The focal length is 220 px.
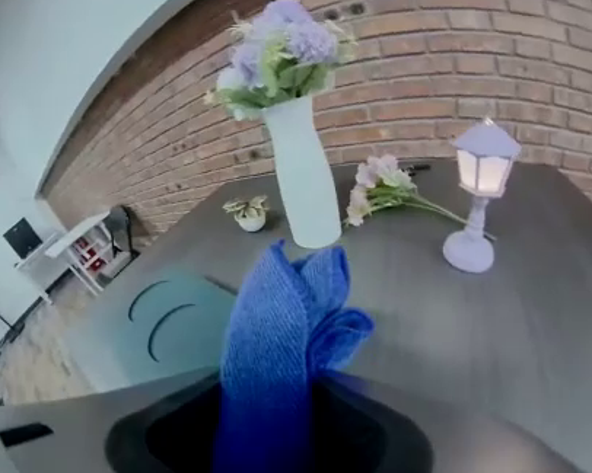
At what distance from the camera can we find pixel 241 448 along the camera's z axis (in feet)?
0.20

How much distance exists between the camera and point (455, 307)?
0.23 meters

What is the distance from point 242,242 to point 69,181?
2411 mm

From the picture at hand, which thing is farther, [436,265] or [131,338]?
[436,265]

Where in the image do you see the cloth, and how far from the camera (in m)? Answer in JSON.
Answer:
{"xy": [276, 367], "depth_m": 0.077}

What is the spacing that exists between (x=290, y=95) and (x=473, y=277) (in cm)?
33.5

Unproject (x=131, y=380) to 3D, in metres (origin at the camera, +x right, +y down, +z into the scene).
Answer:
(-0.163, 0.143, 0.157)

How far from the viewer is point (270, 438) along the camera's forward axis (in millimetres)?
63

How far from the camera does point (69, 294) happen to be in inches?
81.28

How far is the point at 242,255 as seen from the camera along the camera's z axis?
428mm

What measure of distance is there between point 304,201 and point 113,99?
4.076 feet

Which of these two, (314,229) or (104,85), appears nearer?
(314,229)

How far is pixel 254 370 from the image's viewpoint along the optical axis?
0.249 ft

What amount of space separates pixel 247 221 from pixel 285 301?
1.293 feet

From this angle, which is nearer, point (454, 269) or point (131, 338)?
point (131, 338)

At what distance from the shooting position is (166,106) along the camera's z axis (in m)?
0.79

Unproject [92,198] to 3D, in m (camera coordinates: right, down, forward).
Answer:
(-1.805, -0.398, 1.509)

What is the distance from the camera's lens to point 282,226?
48.5 centimetres

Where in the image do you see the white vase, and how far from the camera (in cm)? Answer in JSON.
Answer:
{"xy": [301, 187], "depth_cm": 34.5}
